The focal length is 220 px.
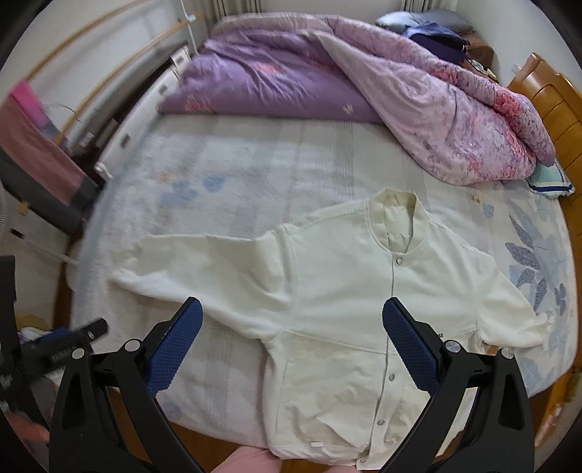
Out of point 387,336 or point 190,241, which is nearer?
point 387,336

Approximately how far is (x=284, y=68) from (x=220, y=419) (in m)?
1.029

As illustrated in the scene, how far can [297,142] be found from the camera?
23.31 inches

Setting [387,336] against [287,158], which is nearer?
[387,336]

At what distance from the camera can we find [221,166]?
1.849ft

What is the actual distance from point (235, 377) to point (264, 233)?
31.6 cm

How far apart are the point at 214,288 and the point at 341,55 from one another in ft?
2.564

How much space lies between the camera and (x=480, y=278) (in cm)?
41.1

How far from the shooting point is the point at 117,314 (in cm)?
41.5

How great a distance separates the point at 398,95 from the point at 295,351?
0.727 m

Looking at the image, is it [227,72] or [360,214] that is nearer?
[360,214]

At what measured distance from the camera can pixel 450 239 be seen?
0.461 metres

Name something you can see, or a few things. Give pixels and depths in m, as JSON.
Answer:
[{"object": "cream jacket", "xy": [338, 291], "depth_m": 0.431}]

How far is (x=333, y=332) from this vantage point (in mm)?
401

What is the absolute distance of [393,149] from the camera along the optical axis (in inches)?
22.90

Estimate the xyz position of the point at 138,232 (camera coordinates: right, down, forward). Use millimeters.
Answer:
(-400, -14, 489)

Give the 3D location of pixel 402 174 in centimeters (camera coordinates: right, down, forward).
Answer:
(31.1, -17.8, 55.1)

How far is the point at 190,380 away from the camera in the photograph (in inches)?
14.67
